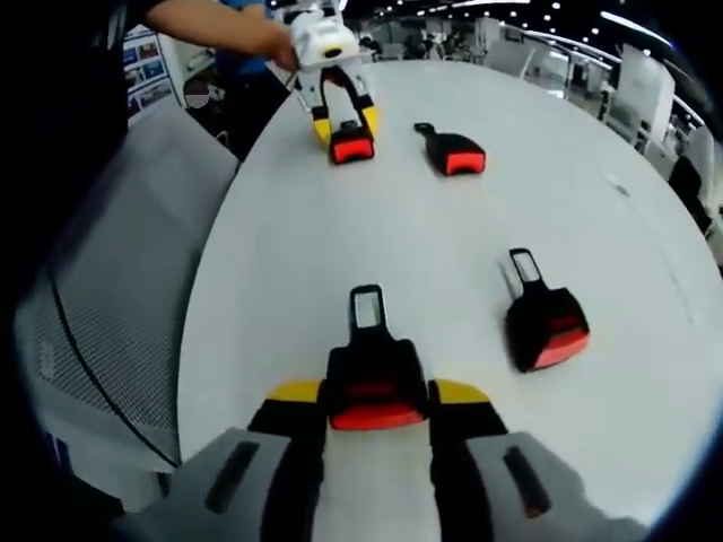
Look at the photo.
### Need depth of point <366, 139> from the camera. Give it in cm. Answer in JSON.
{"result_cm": 24.0}

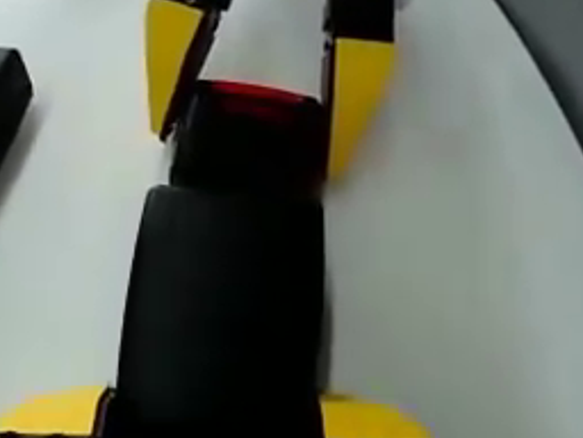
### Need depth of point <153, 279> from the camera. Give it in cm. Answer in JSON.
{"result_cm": 11.4}

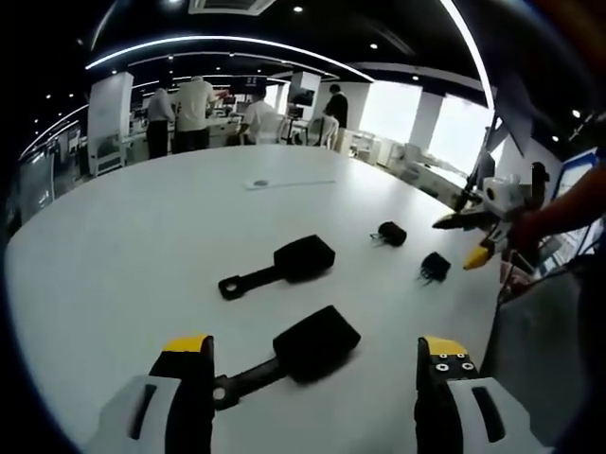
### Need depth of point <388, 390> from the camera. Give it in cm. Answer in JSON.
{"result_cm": 16.0}

